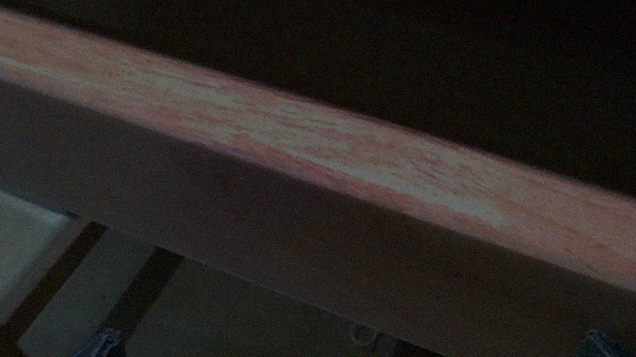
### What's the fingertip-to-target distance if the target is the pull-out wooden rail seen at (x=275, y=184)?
0.03 m

